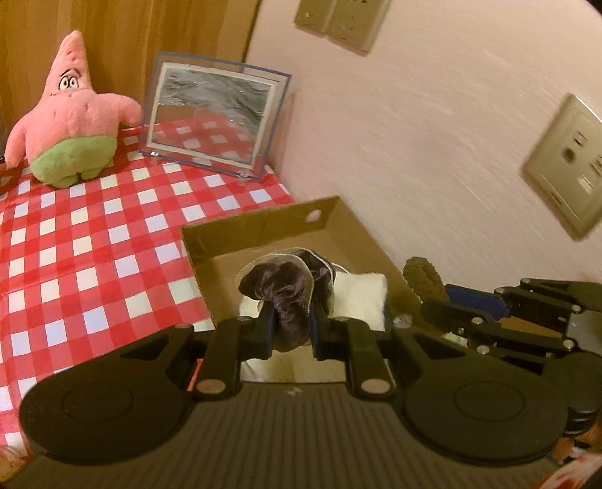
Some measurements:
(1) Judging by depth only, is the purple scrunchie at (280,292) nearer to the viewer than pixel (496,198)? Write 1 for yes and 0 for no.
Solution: 1
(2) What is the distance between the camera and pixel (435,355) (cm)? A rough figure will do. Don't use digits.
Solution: seven centimetres
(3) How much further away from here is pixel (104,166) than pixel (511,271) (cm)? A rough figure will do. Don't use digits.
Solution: sixteen centimetres
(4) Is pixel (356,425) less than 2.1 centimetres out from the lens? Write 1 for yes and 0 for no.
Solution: 0
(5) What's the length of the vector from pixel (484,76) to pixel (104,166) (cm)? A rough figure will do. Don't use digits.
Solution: fifty centimetres
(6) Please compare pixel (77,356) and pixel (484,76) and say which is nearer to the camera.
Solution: pixel (484,76)
